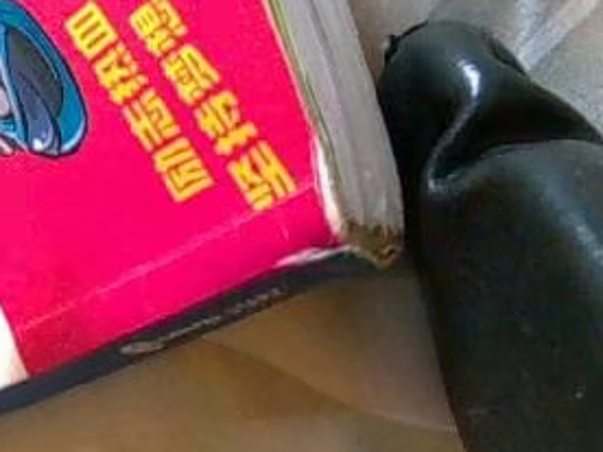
Question: What distance is the point at [38, 284] from the camera at (centimeters)? Digits only.
Answer: 10.4

Question: What distance is the point at [230, 306] from the camera at (centimeters)? Digits only.
Answer: 9.1

Question: How far does the camera sit from the point at [234, 219] (centimeters)? Digits only.
Answer: 8.6

Question: Given 14 centimeters, is the point at [256, 407] nearer the camera than that? Return a boolean.
Answer: True

